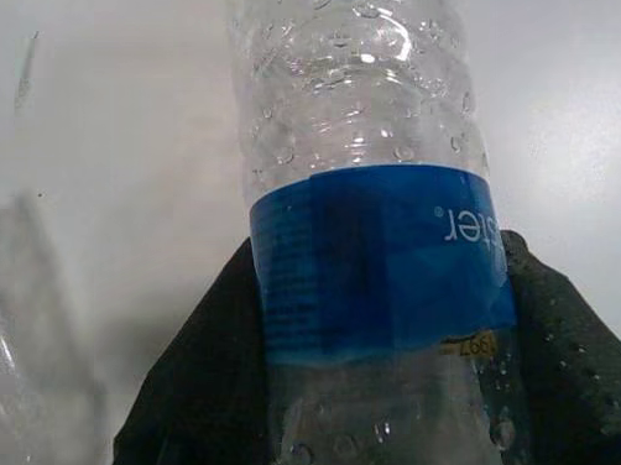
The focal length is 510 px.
Q: Between the bottle located at x=361, y=229 and the spot at x=40, y=317, how much farther out is the latter?
[A] 5.7 in
[B] 3.7 in
A: B
Q: How far does the spot at x=591, y=432 lie from the point of view of this shot?
[A] 5.0 in
[B] 2.3 in
A: B
Q: Depth of the spot at x=559, y=369 from the viewer?
[A] 2.5 in
[B] 0.5 in
[C] 1.2 in
[D] 0.3 in
A: A
Q: how far away is the spot at x=276, y=463 from the camera in this shot
[A] 2.9 in
[B] 1.7 in
[C] 0.9 in
A: A
Q: Depth of the spot at x=491, y=323 from the viewer?
[A] 5.0 in
[B] 2.8 in
A: B
Q: What's the camera's distance to the spot at x=536, y=409?
[A] 2.7 in
[B] 1.2 in
[C] 4.0 in
[D] 1.8 in
A: A
Q: Taking depth into account, what's the distance between the bottle located at x=361, y=229 and the spot at x=591, y=432?
[A] 2.5 in
[B] 1.5 in
A: B
